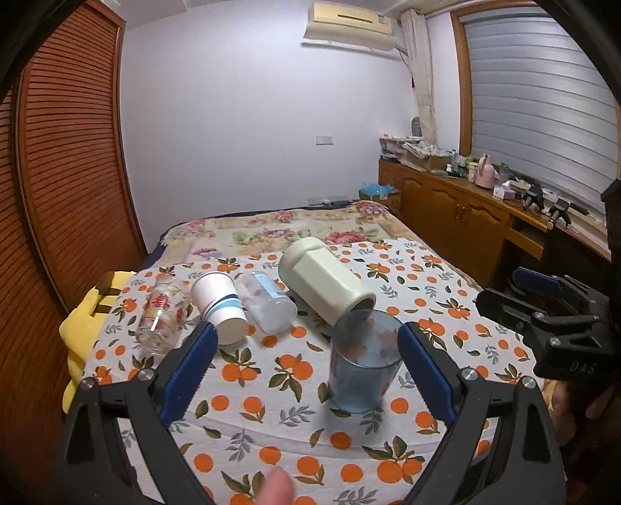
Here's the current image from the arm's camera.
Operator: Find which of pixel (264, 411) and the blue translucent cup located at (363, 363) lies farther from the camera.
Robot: I think pixel (264, 411).
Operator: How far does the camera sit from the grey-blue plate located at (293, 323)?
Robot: I'd need a view that shows the grey-blue plate, and this one doesn't.
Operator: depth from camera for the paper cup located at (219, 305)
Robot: The paper cup located at (219, 305) sits about 28.1 centimetres away.
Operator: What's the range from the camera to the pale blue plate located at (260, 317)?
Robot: I don't see the pale blue plate anywhere in the frame.
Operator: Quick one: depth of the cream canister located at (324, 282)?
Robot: 30.6 centimetres.
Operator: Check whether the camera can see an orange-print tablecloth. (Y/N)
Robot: Y
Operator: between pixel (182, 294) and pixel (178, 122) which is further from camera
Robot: I think pixel (178, 122).
